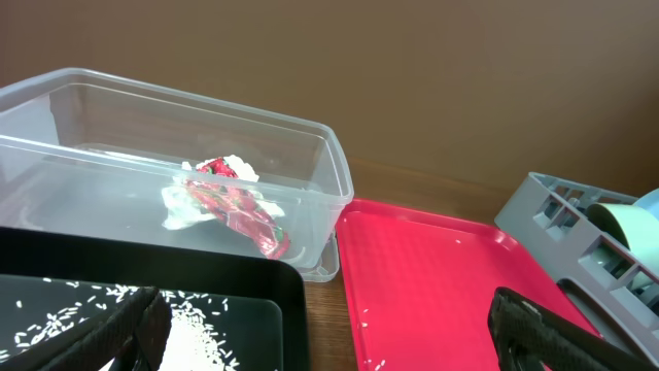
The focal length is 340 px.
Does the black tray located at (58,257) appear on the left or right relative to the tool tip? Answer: Left.
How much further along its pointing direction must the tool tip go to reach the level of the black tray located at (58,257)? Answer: 135 millimeters.
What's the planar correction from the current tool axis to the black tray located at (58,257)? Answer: Left 210 millimeters; down 90 millimeters.
